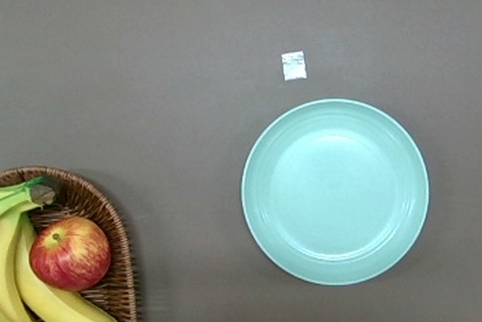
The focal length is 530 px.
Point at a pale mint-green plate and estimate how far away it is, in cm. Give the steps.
Pixel: (336, 177)
Edge pixels: (241, 191), (427, 191)
Size in the image = 427 − 241 = 186 px
True size ≈ 19.7 cm
Distance = focal length × true size / size in the image = 530 × 19.7 / 186 = 56.1 cm
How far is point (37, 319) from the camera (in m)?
0.57
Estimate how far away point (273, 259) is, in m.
0.56
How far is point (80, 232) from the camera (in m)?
0.53
